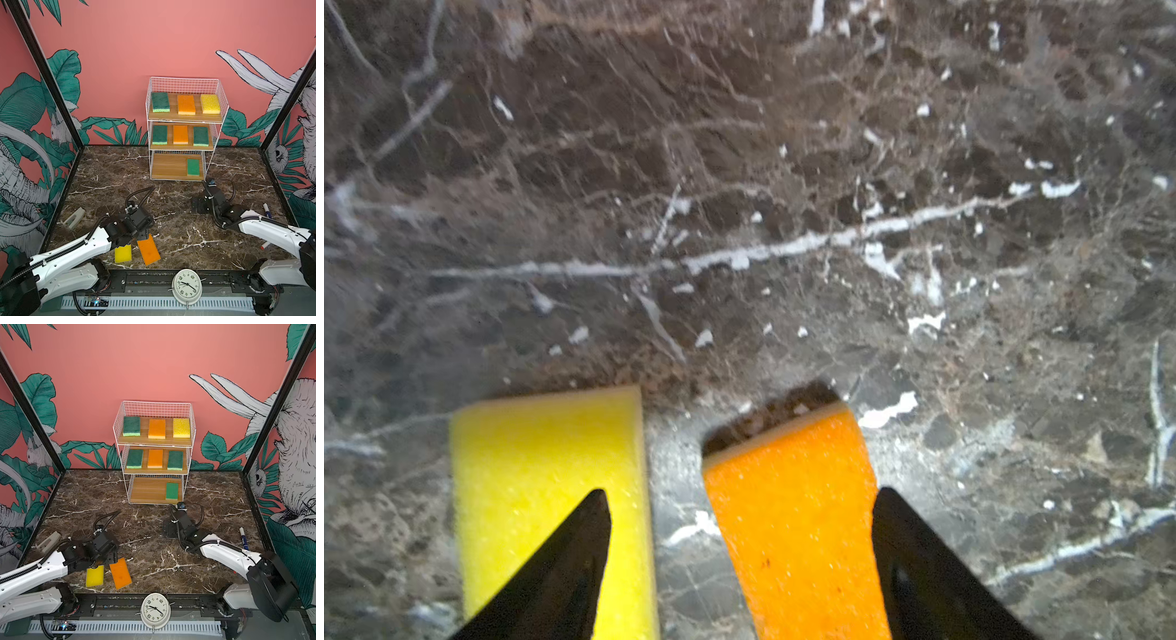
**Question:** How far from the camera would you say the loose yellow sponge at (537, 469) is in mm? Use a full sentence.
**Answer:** The z-distance from the camera to the loose yellow sponge at (537, 469) is 144 mm.

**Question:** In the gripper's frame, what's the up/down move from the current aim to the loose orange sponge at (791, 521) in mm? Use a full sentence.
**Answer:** On the wrist cam picture, the loose orange sponge at (791, 521) is away from where the fingers aim, vertically, by 61 mm down.

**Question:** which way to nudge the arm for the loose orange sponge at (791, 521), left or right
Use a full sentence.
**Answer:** From the hand's current position, the loose orange sponge at (791, 521) is to the right.

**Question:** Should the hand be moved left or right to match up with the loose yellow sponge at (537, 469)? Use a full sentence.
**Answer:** Relative to my fingers, the loose yellow sponge at (537, 469) is on my left.

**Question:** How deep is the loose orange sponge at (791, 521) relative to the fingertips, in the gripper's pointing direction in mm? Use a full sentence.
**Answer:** Looking down the gripper's axis, the fingertips are behind the loose orange sponge at (791, 521) by 38 mm.

